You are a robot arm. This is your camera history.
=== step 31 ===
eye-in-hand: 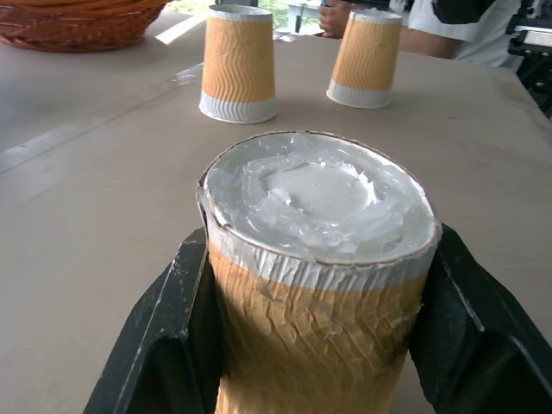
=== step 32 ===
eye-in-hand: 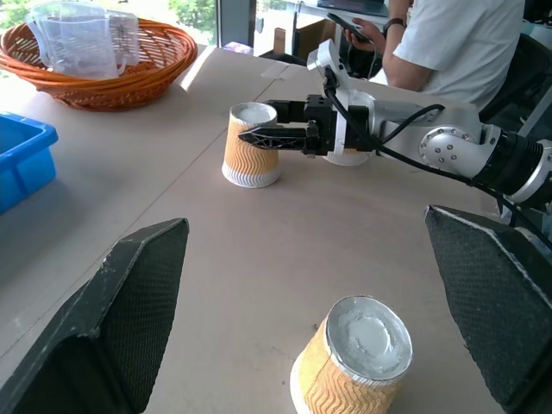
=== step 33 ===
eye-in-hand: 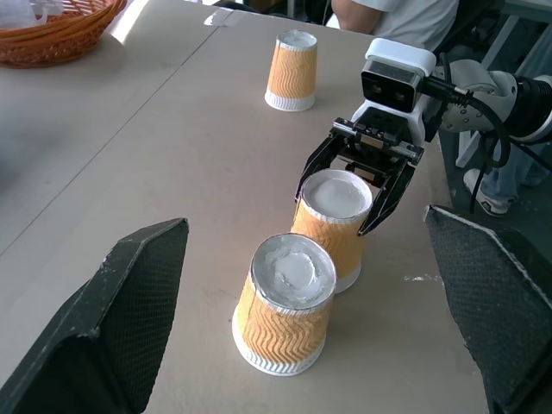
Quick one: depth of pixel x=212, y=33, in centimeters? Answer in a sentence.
Pixel x=212, y=33 is at a depth of 58.5cm.
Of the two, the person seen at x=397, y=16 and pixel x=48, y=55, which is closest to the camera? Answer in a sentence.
Looking at the person seen at x=397, y=16 and pixel x=48, y=55, the camera sits closer to pixel x=48, y=55.
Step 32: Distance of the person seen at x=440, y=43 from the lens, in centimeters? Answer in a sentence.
The person seen at x=440, y=43 lies at roughly 79.9cm from the camera.
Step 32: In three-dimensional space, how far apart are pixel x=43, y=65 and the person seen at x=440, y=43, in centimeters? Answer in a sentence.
In the real scene, pixel x=43, y=65 and the person seen at x=440, y=43 are separated by 80.5cm, point to point.
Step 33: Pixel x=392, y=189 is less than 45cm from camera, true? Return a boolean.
True
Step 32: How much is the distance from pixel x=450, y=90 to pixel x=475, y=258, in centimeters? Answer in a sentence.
The straight-line distance between pixel x=450, y=90 and pixel x=475, y=258 is 91.7cm.
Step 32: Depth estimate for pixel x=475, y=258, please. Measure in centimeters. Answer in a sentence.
By my estimate, pixel x=475, y=258 is 7.7cm from the camera.
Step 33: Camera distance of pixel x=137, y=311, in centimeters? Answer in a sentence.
From where the picture was taken, pixel x=137, y=311 is about 6.7cm away.
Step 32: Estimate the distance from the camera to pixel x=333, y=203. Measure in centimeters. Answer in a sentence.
The distance between the camera and pixel x=333, y=203 comes out to 39.7cm.
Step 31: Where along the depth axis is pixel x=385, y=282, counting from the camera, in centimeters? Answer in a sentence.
Measured from the camera, pixel x=385, y=282 is 6.0cm away.
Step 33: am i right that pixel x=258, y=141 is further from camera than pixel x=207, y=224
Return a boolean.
True
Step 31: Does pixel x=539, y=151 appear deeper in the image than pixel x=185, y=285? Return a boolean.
True
